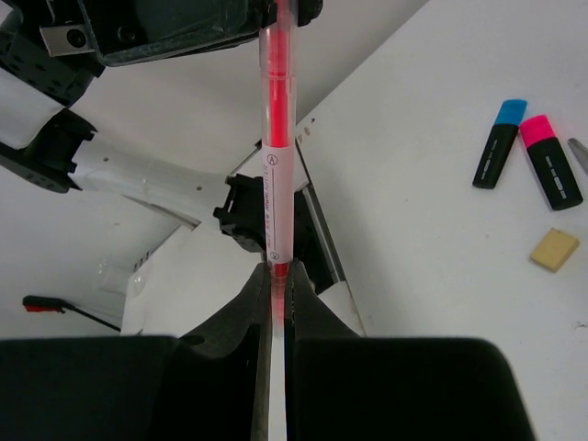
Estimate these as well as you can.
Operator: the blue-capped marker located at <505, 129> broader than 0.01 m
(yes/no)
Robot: Yes
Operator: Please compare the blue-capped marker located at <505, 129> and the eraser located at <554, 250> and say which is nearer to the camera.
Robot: The eraser
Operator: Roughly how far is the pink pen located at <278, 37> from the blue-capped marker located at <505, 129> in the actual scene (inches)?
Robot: Approx. 15 in
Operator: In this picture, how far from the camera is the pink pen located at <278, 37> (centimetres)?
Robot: Approx. 9 cm
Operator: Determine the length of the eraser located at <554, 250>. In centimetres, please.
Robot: Approx. 3 cm
